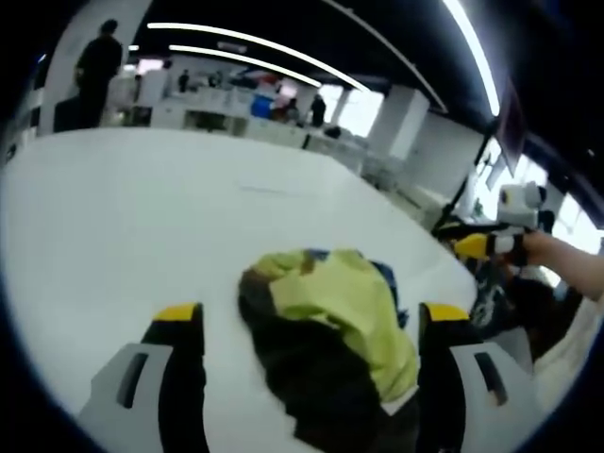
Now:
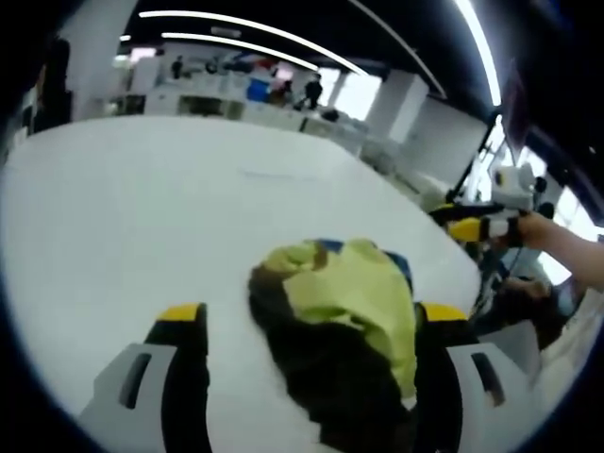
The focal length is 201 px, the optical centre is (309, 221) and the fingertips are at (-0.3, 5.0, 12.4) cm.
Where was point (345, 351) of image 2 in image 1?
[327, 353]
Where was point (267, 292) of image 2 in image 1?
[255, 293]
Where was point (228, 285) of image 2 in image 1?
[220, 286]
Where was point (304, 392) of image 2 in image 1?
[287, 390]
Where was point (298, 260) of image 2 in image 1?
[286, 265]
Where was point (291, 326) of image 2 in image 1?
[275, 325]
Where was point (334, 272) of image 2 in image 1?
[319, 277]
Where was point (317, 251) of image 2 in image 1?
[305, 258]
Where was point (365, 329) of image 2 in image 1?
[346, 333]
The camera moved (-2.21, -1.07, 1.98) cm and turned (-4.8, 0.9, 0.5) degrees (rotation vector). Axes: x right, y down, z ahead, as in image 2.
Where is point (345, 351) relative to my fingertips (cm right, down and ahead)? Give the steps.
Match in image 1: (327, 353)
Lens distortion: too large to triangulate
Estimated depth ≈ 17.0 cm
Right of the camera ≈ 3.7 cm
Down from the camera ≈ 13.2 cm
Offset = (right, down, depth) - fingertips = (3.7, 13.2, 17.0) - (-0.3, 5.0, 12.4) = (4.0, 8.2, 4.6) cm
Between the fingers? no
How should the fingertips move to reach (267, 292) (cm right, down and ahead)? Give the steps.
Match in image 1: (255, 293)
Lens distortion: too large to triangulate
Estimated depth ≈ 22.1 cm
Right of the camera ≈ -4.9 cm
Down from the camera ≈ 8.3 cm
Offset = (right, down, depth) - fingertips = (-4.9, 8.3, 22.1) - (-0.3, 5.0, 12.4) = (-4.6, 3.3, 9.7) cm
Between the fingers? no
